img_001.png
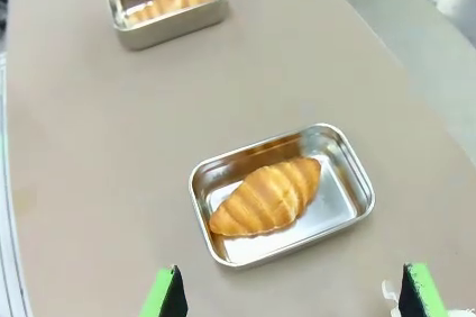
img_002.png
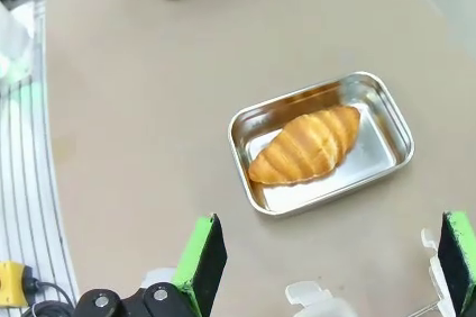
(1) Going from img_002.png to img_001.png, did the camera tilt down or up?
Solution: Up
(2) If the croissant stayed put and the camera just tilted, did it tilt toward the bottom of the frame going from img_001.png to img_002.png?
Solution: Yes
